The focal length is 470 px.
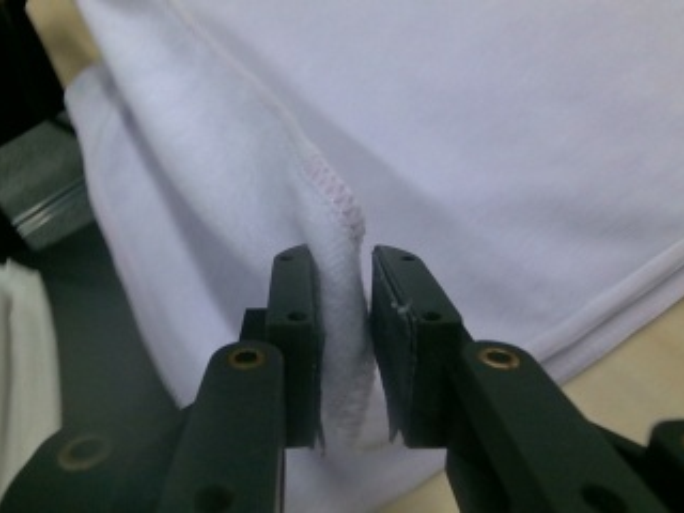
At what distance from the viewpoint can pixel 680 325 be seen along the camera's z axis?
6.47 inches

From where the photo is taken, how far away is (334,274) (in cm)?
10.2

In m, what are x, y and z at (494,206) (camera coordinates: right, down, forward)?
(0.063, -0.021, 0.200)

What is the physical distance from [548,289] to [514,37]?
15.1 centimetres

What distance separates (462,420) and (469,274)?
125mm

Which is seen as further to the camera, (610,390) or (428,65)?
(428,65)

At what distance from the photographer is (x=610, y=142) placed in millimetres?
208

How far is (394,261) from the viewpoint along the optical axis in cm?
10.0

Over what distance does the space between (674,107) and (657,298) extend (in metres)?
0.10

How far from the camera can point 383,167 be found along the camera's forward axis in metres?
0.23

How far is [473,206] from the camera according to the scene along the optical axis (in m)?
0.20

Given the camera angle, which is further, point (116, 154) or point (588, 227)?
point (116, 154)

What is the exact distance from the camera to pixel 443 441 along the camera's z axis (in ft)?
0.26

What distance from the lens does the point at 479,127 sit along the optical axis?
22.6 centimetres

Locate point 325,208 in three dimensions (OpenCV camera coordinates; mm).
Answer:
(-4, -12, 116)

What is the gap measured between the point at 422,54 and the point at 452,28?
26mm

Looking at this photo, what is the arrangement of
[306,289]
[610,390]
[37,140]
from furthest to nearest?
[37,140] → [610,390] → [306,289]
